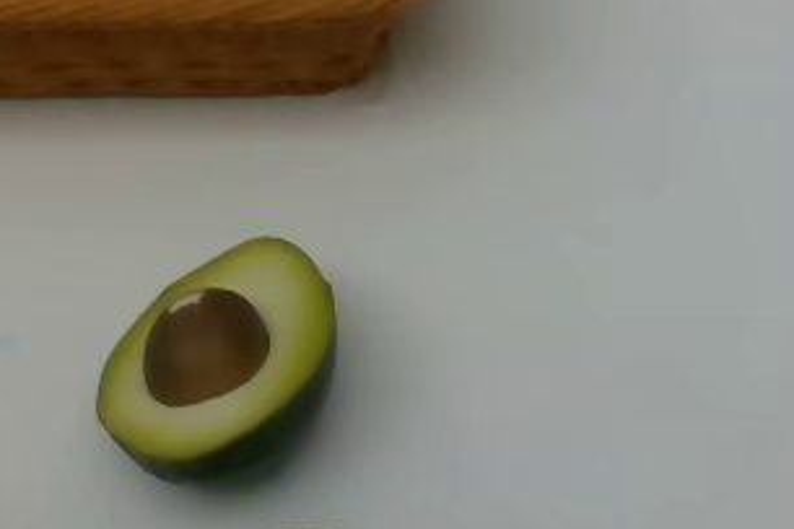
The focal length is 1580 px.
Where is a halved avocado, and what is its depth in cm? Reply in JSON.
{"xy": [219, 374], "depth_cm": 42.9}
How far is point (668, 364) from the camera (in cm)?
48.3
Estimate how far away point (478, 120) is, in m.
0.553
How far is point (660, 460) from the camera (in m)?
0.461
